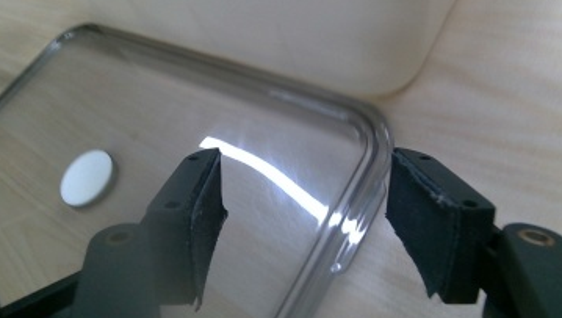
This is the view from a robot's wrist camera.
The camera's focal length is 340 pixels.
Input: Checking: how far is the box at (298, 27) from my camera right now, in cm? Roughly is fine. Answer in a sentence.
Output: From the viewpoint of this photo, the box at (298, 27) is 15 centimeters away.
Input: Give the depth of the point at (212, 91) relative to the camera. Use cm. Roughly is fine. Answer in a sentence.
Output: Along the camera's viewing axis, the point at (212, 91) is 21 centimeters out.
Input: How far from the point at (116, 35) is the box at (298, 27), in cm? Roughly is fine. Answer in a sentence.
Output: The box at (298, 27) and the point at (116, 35) sit about 19 centimeters from each other.
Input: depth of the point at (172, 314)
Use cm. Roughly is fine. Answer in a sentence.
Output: The point at (172, 314) is at a depth of 15 centimeters.
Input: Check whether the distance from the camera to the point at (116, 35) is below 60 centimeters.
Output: yep
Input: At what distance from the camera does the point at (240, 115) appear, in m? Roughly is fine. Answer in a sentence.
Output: The point at (240, 115) appears at a camera distance of 0.19 meters.
